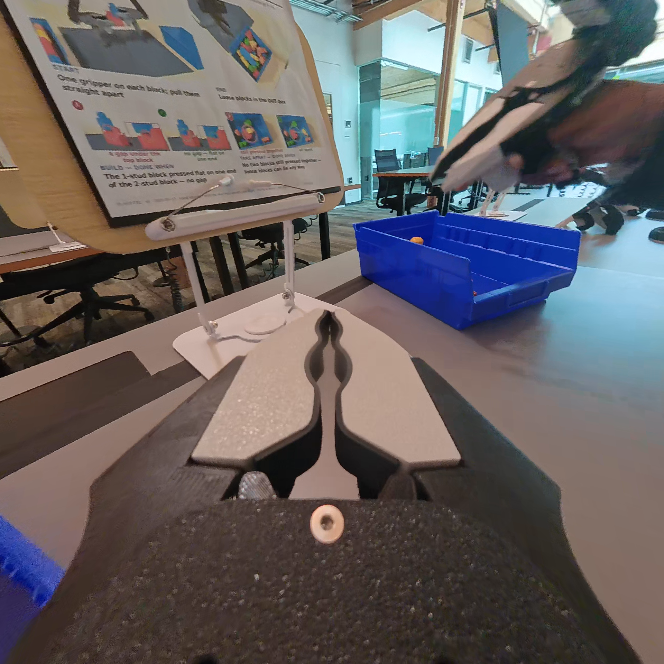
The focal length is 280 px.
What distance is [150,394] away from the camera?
12.20 inches

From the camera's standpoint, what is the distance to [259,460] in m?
0.063

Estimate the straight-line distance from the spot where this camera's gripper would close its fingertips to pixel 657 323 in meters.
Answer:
0.485

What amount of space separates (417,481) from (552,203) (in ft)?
5.529

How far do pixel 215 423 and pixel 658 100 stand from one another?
40.4cm

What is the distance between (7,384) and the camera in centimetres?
34.0

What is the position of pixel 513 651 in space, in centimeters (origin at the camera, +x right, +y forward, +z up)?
(2.4, 3.7, -4.2)

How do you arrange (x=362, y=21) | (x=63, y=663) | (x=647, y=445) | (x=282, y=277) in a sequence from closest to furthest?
(x=63, y=663), (x=647, y=445), (x=282, y=277), (x=362, y=21)

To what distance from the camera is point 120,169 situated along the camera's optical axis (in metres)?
0.242

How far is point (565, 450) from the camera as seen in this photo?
22.3 centimetres

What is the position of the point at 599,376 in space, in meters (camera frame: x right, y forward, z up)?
(0.279, 0.290, -0.046)

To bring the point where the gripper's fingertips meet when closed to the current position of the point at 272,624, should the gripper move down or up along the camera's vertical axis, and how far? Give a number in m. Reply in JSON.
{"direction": "down", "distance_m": 0.050}

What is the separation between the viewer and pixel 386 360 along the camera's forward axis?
9.3cm

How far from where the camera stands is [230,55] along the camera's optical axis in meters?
0.299

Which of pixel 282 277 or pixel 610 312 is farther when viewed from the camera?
pixel 282 277

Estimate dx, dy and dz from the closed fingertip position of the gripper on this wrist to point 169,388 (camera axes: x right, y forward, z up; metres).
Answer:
(-0.184, 0.173, -0.074)

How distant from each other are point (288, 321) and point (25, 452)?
298 mm

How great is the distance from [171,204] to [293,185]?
0.148m

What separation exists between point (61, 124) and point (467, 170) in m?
0.346

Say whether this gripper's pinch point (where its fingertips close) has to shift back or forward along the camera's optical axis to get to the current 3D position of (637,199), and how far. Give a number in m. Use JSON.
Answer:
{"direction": "forward", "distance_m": 0.126}

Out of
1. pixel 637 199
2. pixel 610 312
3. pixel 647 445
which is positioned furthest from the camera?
pixel 610 312

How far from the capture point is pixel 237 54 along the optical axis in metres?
0.304

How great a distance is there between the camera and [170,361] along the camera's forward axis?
1.181 ft

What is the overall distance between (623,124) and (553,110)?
0.077m

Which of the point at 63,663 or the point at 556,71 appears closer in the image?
the point at 63,663

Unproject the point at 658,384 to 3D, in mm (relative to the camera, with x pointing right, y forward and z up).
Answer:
(322, 275, -52)

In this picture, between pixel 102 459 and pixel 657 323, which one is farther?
pixel 657 323
